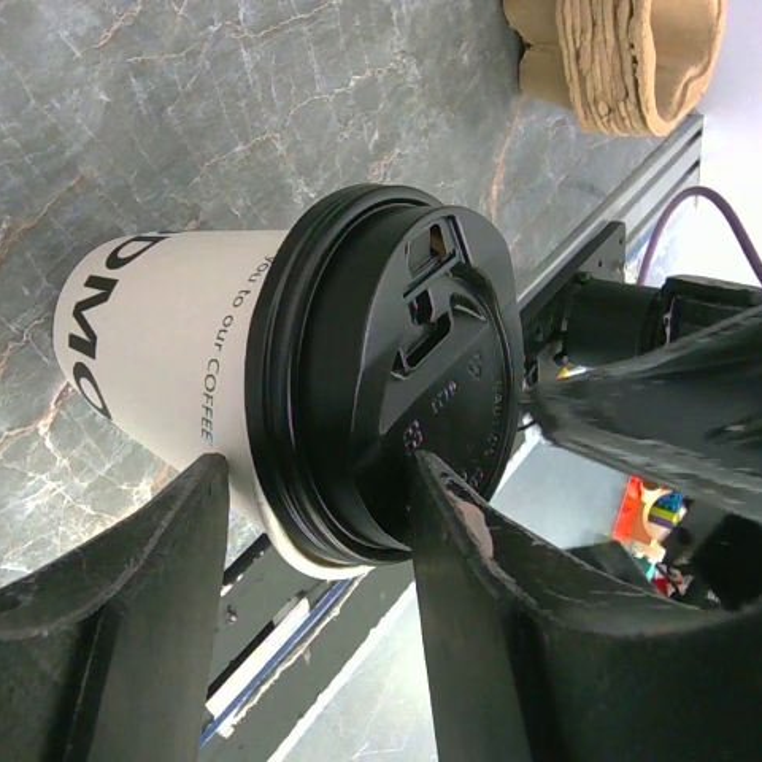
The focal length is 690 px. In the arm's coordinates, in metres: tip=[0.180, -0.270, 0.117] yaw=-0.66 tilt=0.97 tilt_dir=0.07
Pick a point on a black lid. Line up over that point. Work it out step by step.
Black lid: at (381, 361)
Where the gripper would land: (316, 468)
Offset right in the picture ≈ 0.004 m
Offset up in the picture ≈ 0.026 m
Picture right, in the arm's axes = (cos(yaw), sin(yaw)) = (cos(-0.66), sin(-0.66)) = (0.790, -0.613)
Picture up, in the arm's axes = (-sin(yaw), cos(yaw)) = (0.613, 0.790)
Move = offset right × picture right + offset up × picture up = 0.004 × (0.790, -0.613) + 0.026 × (0.613, 0.790) = (0.019, 0.018) m
Target = tip + move = (0.180, -0.270) + (0.019, 0.018) = (0.199, -0.252) m
Distance to move = √(0.019² + 0.018²) = 0.026 m
Lined up before the move (within 0.02 m)? 0.026 ≥ 0.02, so no
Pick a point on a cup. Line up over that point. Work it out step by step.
Cup: at (302, 350)
Where the gripper would land: (316, 468)
Offset right in the picture ≈ -0.006 m
Offset up in the picture ≈ 0.028 m
Picture right, in the arm's axes = (cos(yaw), sin(yaw)) = (cos(-0.66), sin(-0.66)) = (0.790, -0.613)
Picture up, in the arm's axes = (-sin(yaw), cos(yaw)) = (0.613, 0.790)
Move = offset right × picture right + offset up × picture up = -0.006 × (0.790, -0.613) + 0.028 × (0.613, 0.790) = (0.012, 0.026) m
Target = tip + move = (0.180, -0.270) + (0.012, 0.026) = (0.192, -0.244) m
Distance to move = √(0.012² + 0.026²) = 0.029 m
Lined up before the move (within 0.02 m)? 0.029 ≥ 0.02, so no
